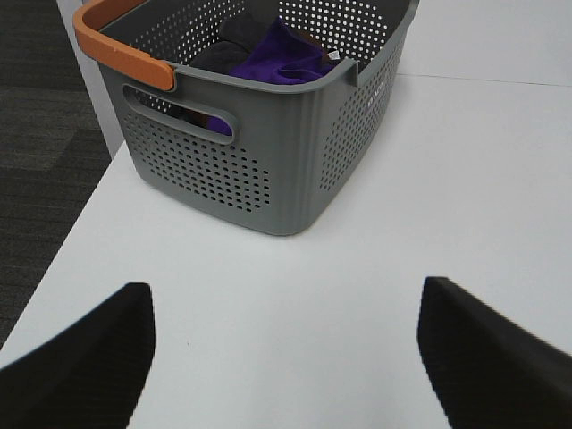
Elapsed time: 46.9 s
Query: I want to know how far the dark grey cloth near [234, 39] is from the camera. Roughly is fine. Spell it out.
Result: Fifty-nine centimetres.
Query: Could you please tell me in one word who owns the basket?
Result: Unknown
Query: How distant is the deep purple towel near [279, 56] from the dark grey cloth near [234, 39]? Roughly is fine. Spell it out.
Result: Eight centimetres.
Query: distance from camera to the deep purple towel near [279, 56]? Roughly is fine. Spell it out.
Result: Fifty-six centimetres.
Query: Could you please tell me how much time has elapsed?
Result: The elapsed time is 46.9 s.
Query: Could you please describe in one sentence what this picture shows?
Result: A perforated plastic basket holding some crumpled fabric stands on a white surface, with two dark gripper tips visible at the bottom edge.
